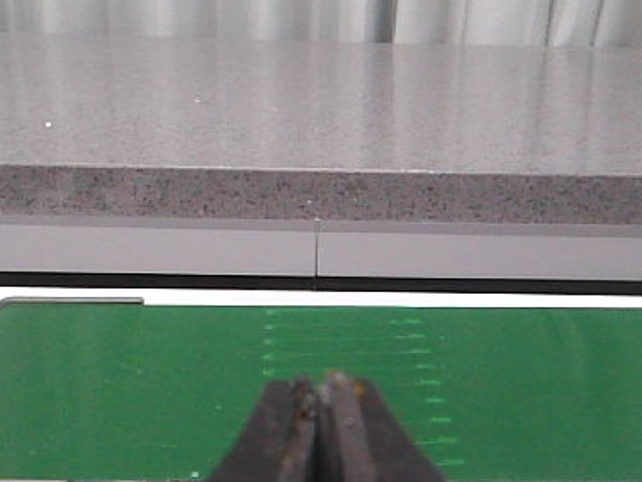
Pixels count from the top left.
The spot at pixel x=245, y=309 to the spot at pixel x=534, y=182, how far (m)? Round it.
Roughly 0.26 metres.
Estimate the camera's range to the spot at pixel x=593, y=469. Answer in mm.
Roughly 322 millimetres.
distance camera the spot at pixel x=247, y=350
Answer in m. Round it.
Roughly 0.40 metres.
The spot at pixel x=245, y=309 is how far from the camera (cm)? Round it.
Roughly 44 centimetres.
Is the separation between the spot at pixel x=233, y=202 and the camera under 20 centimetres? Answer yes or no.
No.
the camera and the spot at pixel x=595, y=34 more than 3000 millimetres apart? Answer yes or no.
No.
